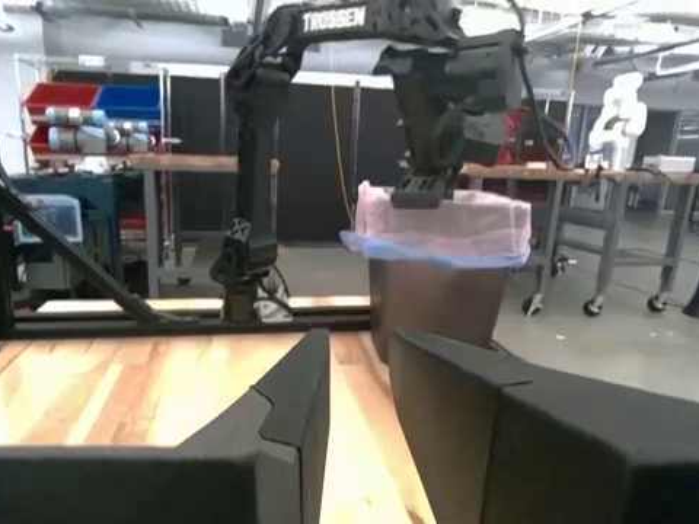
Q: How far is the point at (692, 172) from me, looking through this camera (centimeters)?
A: 342.1 centimeters
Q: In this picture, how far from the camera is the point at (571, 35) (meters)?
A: 5.427 meters
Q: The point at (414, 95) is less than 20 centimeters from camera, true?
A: No
